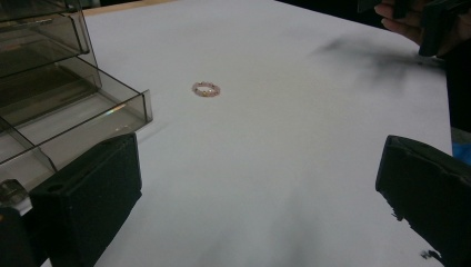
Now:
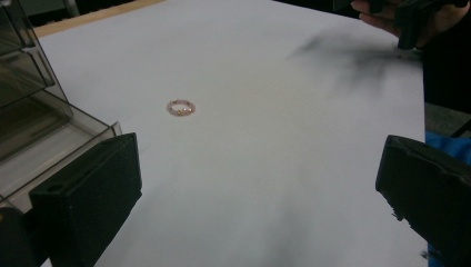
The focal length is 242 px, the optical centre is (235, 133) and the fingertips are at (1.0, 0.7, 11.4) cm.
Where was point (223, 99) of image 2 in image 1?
[247, 86]
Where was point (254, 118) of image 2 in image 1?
[276, 105]
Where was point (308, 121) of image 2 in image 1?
[328, 113]
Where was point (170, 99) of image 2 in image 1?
[196, 81]
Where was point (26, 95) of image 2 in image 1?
[57, 59]
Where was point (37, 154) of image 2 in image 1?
[65, 117]
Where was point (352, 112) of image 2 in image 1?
[373, 108]
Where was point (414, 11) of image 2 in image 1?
[442, 12]
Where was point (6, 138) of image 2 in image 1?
[37, 100]
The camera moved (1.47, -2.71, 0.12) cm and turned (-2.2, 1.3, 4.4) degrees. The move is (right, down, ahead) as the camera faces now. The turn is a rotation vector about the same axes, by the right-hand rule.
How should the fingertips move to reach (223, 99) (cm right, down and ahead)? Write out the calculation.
In image 1: (247, 86)
Lens distortion: small
With the camera's turn undone = (247, 86) rotated by (2.2, -1.3, -4.4) degrees = (238, 76)
Disparity in y = 76 − 99 = -23 px
Pixels from centre = 76 − 133 = -57 px
Depth = (focal length × move down − pixels from centre × move ahead) / disparity = (242 × (-2.71) − (-57) × 0.12) / (-23) = (-655.82 − (-6.84)) / (-23) = -648.98 / (-23) = 28.2 cm
Right of the camera = (x − centre x) × depth / focal length = (223 − 235) × 28.2 / 242 = -1.4 cm
Down from the camera = (y − centre y) × depth / focal length = (99 − 133) × 28.2 / 242 = -4.0 cm
Offset = (right, down, depth) − fingertips = (-1.4, -4.0, 28.2) − (1.0, 0.7, 11.4) = (-2.4, -4.7, 16.8) cm
Is that point where the fingertips would close? no
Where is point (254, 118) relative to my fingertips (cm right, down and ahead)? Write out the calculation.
In image 1: (276, 105)
Lens distortion: small
With the camera's turn undone = (276, 105) rotated by (2.2, -1.3, -4.4) degrees = (268, 93)
Disparity in y = 93 − 118 = -25 px
Pixels from centre = 93 − 133 = -40 px
Depth = (focal length × move down − pixels from centre × move ahead) / disparity = (242 × (-2.71) − (-40) × 0.12) / (-25) = (-655.82 − (-4.8)) / (-25) = -651.02 / (-25) = 26.0 cm
Right of the camera = (x − centre x) × depth / focal length = (254 − 235) × 26.0 / 242 = 2.0 cm
Down from the camera = (y − centre y) × depth / focal length = (118 − 133) × 26.0 / 242 = -1.6 cm
Offset = (right, down, depth) − fingertips = (2.0, -1.6, 26.0) − (1.0, 0.7, 11.4) = (1.0, -2.3, 14.6) cm
Is that point where the fingertips would close? no
